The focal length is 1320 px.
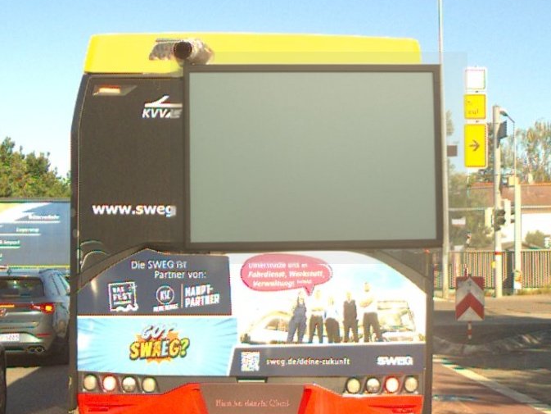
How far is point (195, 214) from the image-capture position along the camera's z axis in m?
9.01

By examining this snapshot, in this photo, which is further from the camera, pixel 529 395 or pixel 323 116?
pixel 529 395

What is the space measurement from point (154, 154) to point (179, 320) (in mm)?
1091

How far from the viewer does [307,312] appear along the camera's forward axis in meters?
9.02

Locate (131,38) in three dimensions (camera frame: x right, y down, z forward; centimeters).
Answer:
(-100, -111, 918)

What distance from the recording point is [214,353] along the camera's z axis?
8998mm

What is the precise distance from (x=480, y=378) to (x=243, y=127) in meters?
9.61

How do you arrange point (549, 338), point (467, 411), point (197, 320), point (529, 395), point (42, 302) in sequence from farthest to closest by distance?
1. point (549, 338)
2. point (42, 302)
3. point (529, 395)
4. point (467, 411)
5. point (197, 320)

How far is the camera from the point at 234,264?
901 cm

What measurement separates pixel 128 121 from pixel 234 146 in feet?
2.46

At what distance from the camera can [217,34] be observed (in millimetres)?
9189

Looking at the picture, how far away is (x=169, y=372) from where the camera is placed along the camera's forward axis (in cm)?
897

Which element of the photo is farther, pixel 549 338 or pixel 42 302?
pixel 549 338

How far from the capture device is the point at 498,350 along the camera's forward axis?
2310 cm

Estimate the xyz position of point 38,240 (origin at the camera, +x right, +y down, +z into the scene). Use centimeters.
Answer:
(-917, 123, 5098)

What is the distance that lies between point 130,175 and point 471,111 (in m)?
22.7

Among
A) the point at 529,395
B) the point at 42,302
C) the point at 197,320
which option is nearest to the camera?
the point at 197,320

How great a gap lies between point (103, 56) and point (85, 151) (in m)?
0.65

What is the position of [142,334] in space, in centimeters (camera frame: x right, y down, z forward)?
(-91, 83, 901)

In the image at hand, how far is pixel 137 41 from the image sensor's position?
9.18 metres

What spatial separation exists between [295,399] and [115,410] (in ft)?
4.12

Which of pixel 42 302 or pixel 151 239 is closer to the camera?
pixel 151 239

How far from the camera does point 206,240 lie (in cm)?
901
